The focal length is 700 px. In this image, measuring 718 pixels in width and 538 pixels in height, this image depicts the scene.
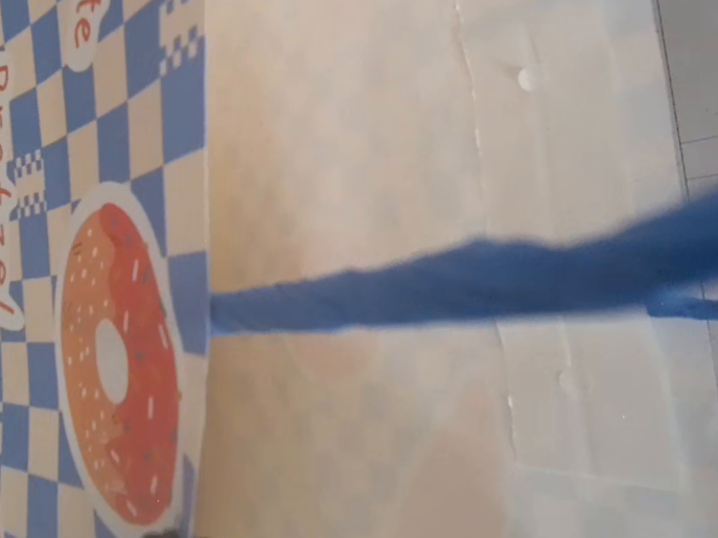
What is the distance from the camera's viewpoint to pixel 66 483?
114 mm

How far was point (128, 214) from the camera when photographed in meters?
0.10

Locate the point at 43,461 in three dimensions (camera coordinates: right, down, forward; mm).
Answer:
(-56, 32, 120)

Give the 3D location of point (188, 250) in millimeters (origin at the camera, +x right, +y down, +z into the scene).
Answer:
(-22, -2, 89)

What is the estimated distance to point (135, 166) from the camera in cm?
9.7

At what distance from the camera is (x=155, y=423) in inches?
3.74

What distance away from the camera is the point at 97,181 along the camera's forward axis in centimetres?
10.4

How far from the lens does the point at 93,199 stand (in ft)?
0.35

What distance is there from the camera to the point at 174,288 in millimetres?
91

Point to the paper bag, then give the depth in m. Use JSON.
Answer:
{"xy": [64, 44], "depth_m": 0.112}

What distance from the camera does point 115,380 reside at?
4.01 inches
